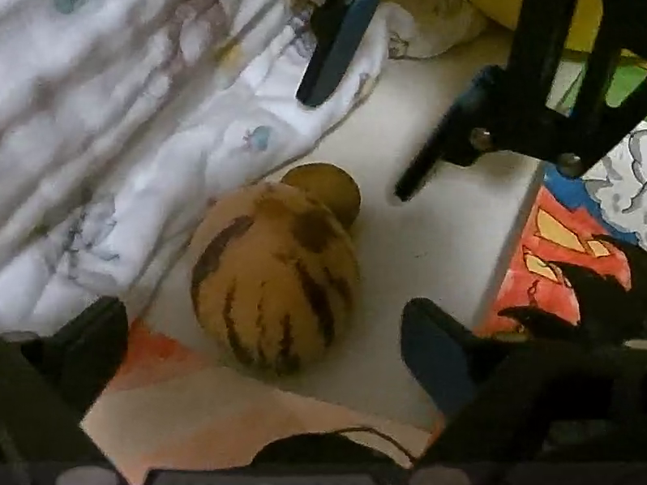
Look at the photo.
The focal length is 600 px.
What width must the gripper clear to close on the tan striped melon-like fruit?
around 4.9 centimetres
